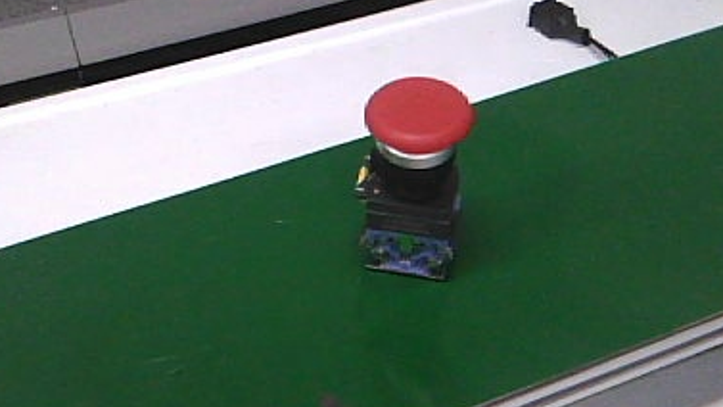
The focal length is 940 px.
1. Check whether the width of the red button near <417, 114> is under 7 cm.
yes
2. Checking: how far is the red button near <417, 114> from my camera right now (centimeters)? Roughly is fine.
31 cm
